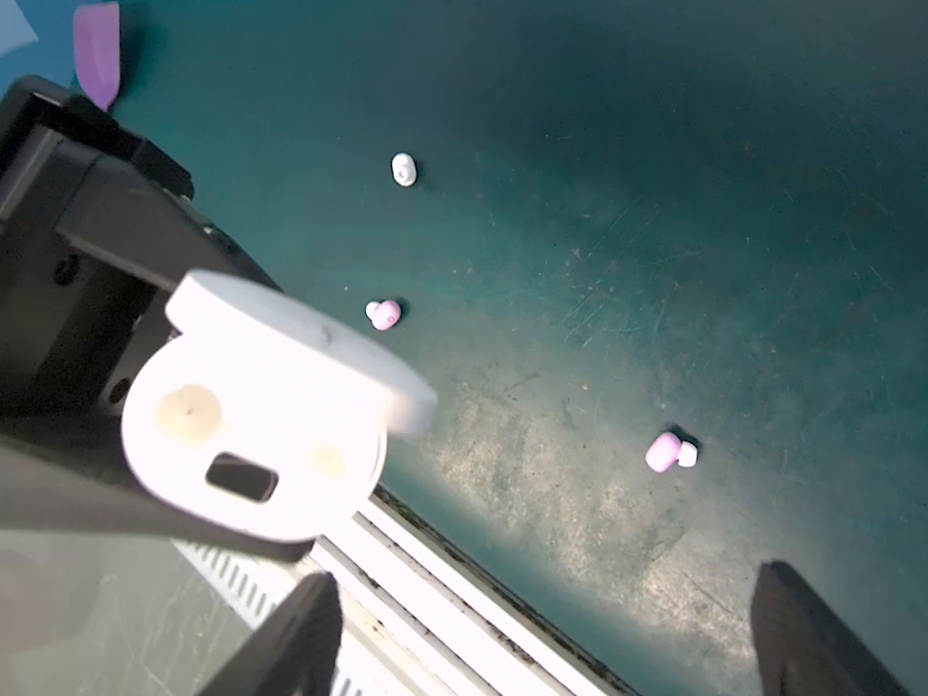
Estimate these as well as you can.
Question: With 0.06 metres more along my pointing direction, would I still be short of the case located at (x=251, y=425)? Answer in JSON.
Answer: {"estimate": false}

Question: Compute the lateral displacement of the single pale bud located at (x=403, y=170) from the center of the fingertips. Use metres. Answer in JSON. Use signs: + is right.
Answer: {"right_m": -0.084}

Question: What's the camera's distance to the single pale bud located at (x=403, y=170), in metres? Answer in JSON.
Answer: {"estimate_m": 0.398}

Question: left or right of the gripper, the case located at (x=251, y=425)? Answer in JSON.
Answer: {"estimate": "left"}

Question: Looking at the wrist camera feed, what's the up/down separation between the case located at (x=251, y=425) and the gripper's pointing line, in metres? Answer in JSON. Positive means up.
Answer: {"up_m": 0.005}

